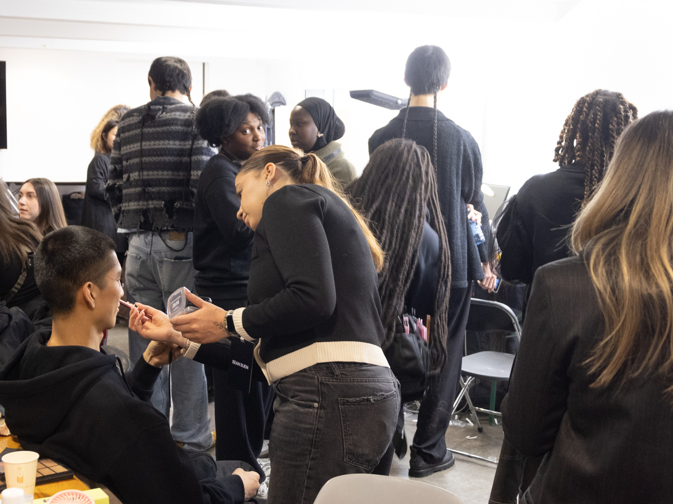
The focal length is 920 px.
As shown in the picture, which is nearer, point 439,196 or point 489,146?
point 439,196

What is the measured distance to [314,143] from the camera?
407 centimetres

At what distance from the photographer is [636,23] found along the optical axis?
620cm

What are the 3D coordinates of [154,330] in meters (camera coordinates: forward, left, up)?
(2.55, 0.51, -0.22)

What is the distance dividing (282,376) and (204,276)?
142 cm

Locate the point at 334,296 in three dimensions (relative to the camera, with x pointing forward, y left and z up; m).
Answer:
(2.25, 0.00, -0.11)

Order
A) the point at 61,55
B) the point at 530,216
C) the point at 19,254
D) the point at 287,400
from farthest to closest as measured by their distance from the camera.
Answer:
the point at 61,55 → the point at 19,254 → the point at 530,216 → the point at 287,400

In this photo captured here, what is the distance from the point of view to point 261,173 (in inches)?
102

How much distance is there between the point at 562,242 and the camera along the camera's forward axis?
3089 millimetres

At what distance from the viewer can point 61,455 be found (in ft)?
7.34

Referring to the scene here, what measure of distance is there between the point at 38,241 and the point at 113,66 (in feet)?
37.3

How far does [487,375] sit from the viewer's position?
13.8ft

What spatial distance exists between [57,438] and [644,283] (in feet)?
4.82

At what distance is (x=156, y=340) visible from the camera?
2.74m

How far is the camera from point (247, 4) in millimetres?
7084

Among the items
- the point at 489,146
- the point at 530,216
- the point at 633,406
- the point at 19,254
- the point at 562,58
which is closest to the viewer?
the point at 633,406

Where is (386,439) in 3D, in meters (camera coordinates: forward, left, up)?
(2.36, -0.13, -0.48)

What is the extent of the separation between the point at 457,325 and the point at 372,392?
1.81 meters

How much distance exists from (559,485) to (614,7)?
5390 mm

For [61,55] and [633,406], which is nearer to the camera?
[633,406]

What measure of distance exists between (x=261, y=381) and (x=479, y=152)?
131 cm

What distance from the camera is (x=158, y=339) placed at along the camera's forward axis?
263 centimetres

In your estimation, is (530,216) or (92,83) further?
(92,83)
